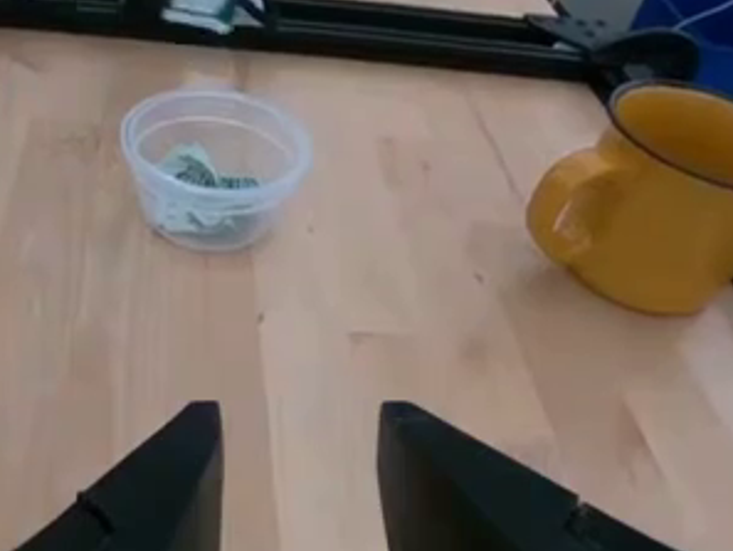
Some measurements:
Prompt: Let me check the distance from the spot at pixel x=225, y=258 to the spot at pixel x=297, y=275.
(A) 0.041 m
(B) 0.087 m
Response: A

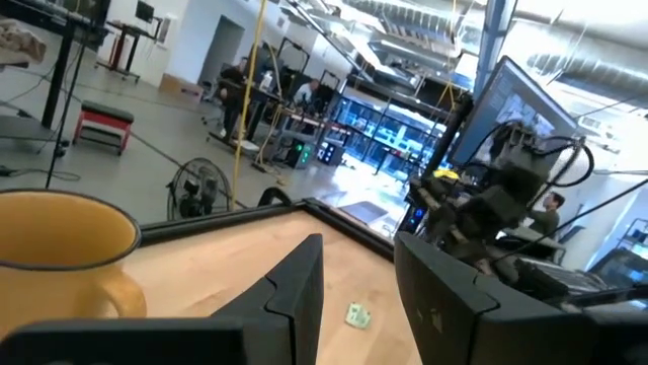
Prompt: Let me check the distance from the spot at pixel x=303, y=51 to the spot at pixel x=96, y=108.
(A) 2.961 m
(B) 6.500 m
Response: A

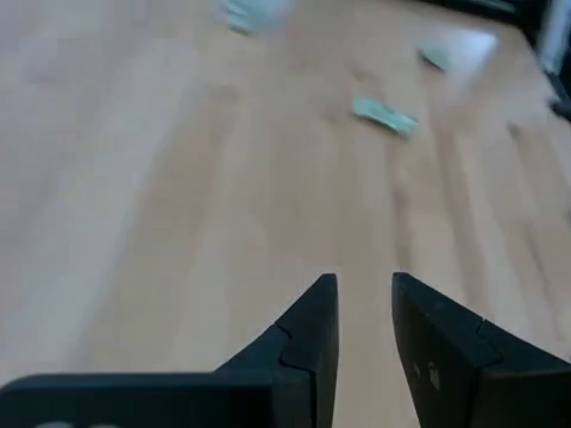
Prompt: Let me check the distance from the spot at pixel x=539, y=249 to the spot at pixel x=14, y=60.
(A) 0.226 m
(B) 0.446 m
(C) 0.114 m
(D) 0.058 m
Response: B

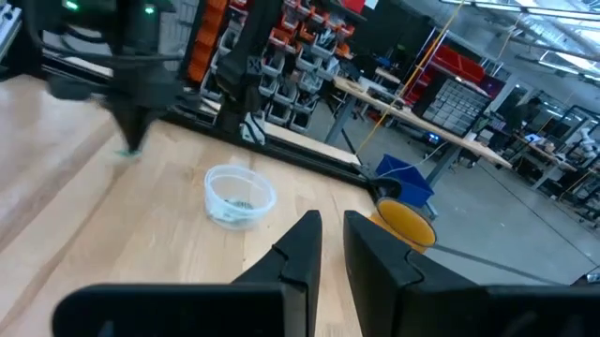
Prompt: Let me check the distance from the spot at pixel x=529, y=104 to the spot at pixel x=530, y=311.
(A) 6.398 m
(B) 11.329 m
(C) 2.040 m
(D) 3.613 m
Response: A

